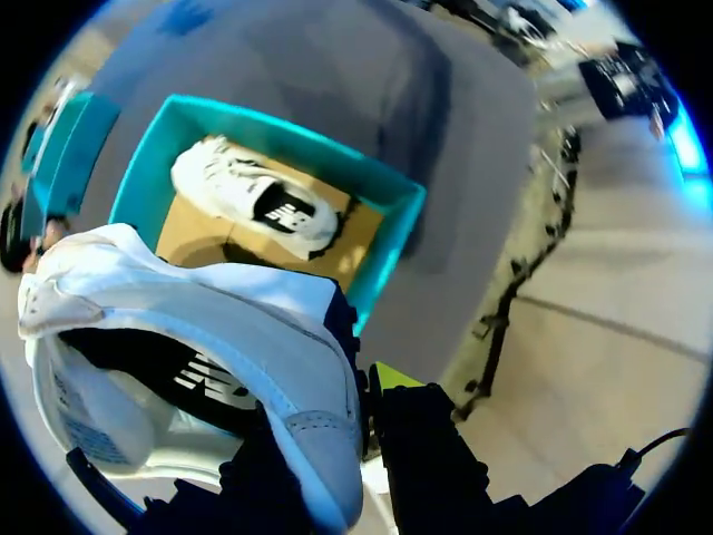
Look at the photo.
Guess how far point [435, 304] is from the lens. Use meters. 0.39 meters
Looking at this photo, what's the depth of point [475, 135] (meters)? 0.37 meters
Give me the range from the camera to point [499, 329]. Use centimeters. 122 centimeters
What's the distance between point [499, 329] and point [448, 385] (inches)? 18 inches
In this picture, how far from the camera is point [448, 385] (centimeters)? 124 centimeters
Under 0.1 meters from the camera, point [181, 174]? no
